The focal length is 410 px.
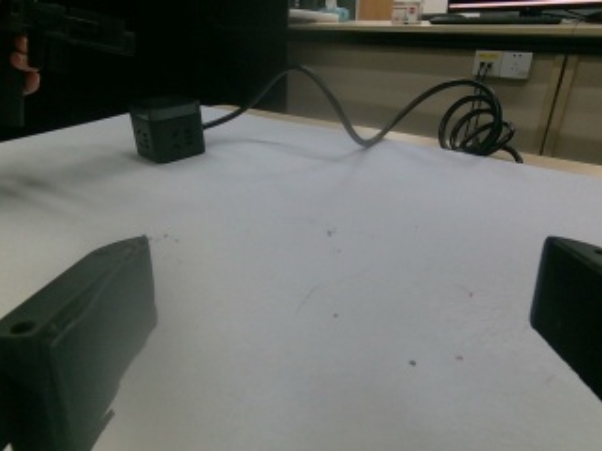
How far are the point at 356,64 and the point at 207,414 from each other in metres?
1.630

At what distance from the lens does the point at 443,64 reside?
55.66 inches

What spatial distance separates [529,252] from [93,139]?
491 millimetres

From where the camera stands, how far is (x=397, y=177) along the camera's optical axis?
37.5 centimetres

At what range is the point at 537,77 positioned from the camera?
4.215 ft

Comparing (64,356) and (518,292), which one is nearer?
(64,356)

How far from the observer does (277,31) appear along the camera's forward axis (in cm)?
120.5

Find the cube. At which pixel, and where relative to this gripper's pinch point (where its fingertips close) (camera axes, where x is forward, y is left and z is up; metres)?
[166,130], offset (0.302, 0.146, 0.103)

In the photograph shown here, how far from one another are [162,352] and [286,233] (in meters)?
0.123

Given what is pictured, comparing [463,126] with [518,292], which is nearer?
[518,292]

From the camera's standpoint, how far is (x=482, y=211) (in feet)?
1.021

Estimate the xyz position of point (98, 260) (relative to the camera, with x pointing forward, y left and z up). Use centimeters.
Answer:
(7.9, 3.9, -0.7)

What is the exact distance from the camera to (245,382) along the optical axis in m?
0.178

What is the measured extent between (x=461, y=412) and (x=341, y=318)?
0.071 m

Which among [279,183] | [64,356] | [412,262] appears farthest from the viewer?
[279,183]

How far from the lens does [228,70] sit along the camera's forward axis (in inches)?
43.24

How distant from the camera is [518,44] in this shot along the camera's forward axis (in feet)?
4.130

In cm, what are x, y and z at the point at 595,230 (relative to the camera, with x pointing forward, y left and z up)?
(28.2, -20.6, -0.3)
